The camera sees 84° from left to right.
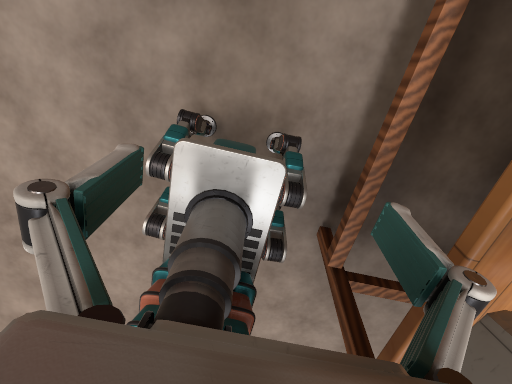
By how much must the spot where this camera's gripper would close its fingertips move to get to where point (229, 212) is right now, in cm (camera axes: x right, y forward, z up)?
(-7.2, 55.6, -5.2)

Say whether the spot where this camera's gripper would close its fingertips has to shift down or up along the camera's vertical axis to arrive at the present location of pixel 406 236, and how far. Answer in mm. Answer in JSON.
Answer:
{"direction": "down", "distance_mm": 23}

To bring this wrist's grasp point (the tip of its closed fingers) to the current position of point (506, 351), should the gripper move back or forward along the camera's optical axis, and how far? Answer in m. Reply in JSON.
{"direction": "forward", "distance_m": 0.084}

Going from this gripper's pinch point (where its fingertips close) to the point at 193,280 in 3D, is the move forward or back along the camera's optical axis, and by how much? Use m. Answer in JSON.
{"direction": "forward", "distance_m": 0.354}

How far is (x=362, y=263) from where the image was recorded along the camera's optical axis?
158.3 centimetres

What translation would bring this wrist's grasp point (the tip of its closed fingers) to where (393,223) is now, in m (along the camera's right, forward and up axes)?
(0.071, -0.014, -0.017)

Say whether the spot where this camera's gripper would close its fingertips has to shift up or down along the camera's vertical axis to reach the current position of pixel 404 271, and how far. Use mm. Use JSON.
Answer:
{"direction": "down", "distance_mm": 40}

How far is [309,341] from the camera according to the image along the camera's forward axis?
189.7cm

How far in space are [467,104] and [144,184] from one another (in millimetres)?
1482

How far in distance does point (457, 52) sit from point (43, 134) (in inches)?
70.39

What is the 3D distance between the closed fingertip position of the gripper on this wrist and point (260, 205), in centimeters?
62.9

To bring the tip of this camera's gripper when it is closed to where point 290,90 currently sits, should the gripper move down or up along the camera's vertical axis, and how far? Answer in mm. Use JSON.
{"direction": "up", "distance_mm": 421}

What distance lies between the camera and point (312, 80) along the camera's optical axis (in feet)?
3.821

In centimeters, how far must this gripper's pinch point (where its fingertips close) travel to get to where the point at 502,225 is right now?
49.2

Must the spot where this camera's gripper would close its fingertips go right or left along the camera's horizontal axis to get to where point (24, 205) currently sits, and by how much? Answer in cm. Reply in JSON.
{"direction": "left", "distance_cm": 8.5}

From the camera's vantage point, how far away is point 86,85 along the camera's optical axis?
120.7 centimetres

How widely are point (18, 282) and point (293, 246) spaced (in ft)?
5.556

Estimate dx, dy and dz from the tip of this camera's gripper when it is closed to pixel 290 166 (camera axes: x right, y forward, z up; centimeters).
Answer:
(10.4, 72.8, 8.0)

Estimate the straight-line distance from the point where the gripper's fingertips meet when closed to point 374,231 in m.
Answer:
0.073

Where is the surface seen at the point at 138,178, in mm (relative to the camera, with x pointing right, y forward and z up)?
(-68, 164, 8)
